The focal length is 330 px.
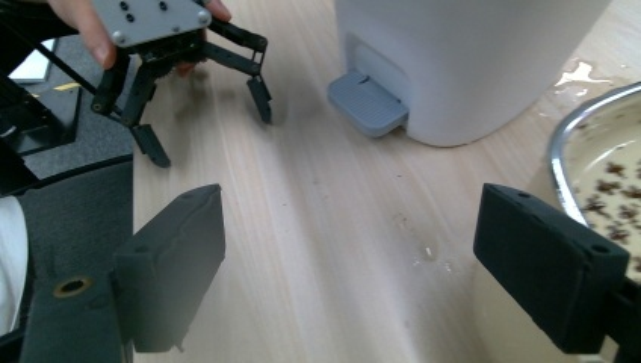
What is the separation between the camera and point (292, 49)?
358 millimetres

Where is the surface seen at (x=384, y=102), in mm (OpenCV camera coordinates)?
(53, -64, 267)

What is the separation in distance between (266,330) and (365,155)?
0.504 feet

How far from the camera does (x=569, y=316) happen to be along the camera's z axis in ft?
0.213

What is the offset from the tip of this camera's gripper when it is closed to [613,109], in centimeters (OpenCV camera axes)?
(10.4, -3.4, 1.4)

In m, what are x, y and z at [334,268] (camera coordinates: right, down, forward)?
(0.010, 0.061, 0.231)

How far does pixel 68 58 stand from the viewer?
59.67 inches

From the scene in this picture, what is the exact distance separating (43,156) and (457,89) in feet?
5.022

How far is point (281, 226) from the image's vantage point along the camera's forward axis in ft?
0.822

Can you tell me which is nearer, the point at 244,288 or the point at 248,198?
the point at 244,288

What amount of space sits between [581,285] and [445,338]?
0.532 ft

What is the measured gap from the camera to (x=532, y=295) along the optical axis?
2.98 inches

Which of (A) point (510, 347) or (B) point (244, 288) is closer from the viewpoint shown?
(A) point (510, 347)

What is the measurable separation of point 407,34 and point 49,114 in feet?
5.296

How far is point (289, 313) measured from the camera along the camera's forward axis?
0.218 meters

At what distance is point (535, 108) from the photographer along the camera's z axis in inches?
11.29

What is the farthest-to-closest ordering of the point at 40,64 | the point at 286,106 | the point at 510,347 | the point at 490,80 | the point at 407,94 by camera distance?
the point at 40,64, the point at 286,106, the point at 407,94, the point at 490,80, the point at 510,347

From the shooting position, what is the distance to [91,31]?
0.756 ft

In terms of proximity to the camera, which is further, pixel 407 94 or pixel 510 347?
pixel 407 94

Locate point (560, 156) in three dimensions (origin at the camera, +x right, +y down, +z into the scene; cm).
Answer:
(8.4, -0.9, 11.4)

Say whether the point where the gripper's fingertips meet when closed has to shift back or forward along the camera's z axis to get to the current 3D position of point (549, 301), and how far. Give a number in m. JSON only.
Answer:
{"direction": "back", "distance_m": 0.042}

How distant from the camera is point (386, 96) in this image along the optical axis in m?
0.270

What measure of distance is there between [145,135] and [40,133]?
4.578 ft

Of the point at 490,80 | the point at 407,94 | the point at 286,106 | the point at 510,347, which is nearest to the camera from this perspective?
the point at 510,347

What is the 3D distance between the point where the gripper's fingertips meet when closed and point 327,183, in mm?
154

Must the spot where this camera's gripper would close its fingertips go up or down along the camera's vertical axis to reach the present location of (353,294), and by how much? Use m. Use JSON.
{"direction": "down", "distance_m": 0.069}

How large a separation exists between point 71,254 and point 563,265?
0.405 meters
